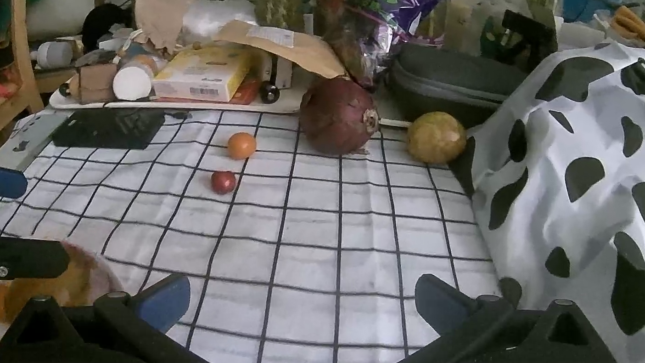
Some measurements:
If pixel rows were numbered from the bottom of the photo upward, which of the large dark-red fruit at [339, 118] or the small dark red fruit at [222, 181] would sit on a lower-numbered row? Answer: the small dark red fruit
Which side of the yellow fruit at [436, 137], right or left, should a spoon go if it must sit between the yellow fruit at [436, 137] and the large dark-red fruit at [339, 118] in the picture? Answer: left
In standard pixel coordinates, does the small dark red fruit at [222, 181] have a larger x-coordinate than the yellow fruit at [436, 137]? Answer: no
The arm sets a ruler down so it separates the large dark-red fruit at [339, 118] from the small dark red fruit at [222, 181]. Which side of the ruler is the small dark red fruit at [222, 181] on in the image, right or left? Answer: left
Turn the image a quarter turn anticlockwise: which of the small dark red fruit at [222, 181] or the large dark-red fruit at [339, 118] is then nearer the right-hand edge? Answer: the small dark red fruit
